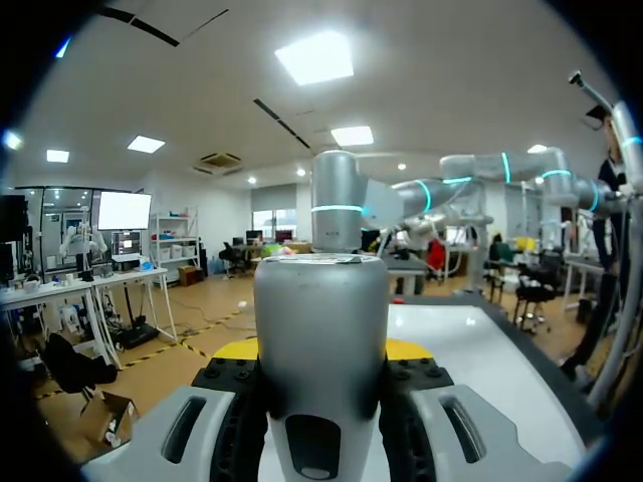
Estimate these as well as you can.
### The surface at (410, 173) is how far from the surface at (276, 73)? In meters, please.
3.91

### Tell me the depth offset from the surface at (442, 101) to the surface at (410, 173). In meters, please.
2.69

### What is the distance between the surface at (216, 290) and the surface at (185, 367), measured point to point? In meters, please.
2.45

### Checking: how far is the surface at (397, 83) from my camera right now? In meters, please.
1.71

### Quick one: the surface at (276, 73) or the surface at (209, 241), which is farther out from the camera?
surface at (209, 241)

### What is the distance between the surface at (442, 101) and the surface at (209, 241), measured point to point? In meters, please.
5.46

